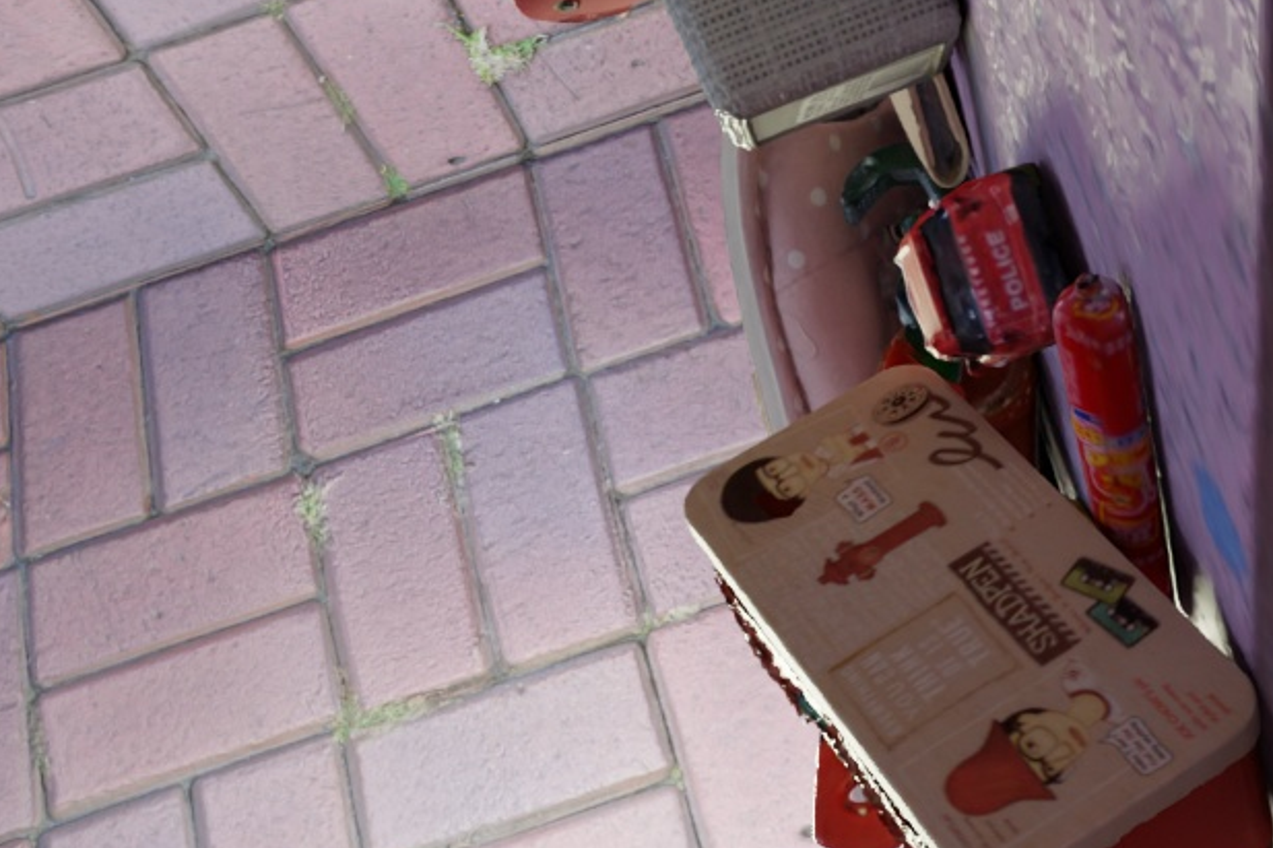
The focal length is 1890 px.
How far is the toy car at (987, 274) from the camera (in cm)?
54.2
